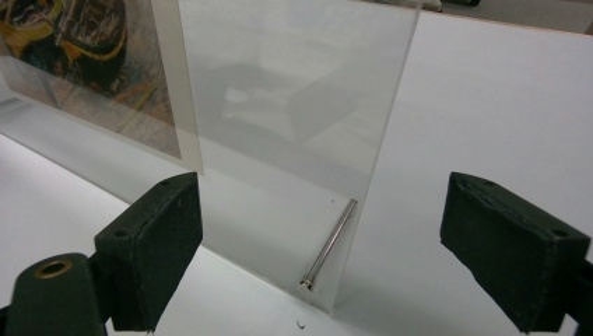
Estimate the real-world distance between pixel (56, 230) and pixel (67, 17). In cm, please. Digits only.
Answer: 12.8
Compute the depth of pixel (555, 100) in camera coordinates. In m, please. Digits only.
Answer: 0.249
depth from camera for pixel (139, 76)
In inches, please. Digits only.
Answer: 5.2
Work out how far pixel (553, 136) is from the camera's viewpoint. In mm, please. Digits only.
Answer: 222
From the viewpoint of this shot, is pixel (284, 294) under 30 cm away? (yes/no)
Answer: Yes.
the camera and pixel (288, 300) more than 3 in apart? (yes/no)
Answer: Yes.
